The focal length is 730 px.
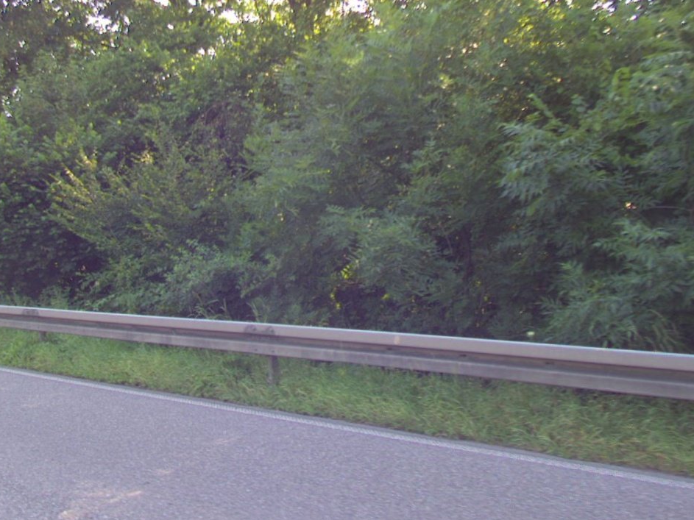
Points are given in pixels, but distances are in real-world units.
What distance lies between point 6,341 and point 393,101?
6326 millimetres

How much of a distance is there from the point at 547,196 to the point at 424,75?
2381 millimetres

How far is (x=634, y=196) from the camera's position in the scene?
7.55 metres

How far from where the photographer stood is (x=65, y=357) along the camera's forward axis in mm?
8966

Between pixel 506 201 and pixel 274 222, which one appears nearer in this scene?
pixel 506 201

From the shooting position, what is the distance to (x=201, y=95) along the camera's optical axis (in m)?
17.8

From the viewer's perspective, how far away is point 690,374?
18.2 feet

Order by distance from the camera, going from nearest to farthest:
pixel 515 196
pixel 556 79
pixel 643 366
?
pixel 643 366
pixel 515 196
pixel 556 79

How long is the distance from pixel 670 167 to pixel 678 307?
119 cm

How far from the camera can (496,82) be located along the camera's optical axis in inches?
338

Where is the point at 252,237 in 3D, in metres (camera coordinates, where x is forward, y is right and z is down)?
(11.11, -1.45, -0.33)

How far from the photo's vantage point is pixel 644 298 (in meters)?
6.39

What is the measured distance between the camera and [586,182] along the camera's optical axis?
23.9 ft

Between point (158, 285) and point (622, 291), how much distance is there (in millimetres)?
7444

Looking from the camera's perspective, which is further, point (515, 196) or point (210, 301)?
point (210, 301)

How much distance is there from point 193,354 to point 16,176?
7774mm

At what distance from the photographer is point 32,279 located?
14455mm

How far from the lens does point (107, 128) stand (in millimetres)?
16734

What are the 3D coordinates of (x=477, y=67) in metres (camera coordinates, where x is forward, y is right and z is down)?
(8.75, 1.44, -2.14)

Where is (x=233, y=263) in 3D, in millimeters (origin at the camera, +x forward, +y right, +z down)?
(10059, -1573, 53)

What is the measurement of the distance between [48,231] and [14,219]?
0.89 meters

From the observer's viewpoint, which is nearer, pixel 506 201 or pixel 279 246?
pixel 506 201

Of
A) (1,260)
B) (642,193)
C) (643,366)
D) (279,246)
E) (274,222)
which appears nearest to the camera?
(643,366)
